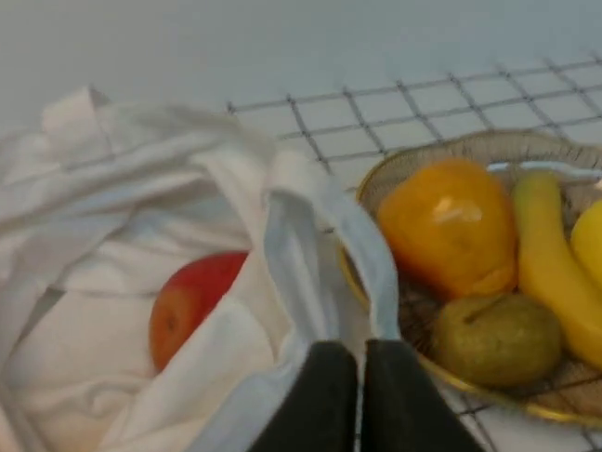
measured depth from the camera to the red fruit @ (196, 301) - 0.382 metres
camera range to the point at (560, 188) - 0.547 metres
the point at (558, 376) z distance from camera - 0.426 metres
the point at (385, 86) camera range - 0.667 metres
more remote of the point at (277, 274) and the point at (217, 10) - the point at (217, 10)
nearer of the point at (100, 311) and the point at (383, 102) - the point at (100, 311)
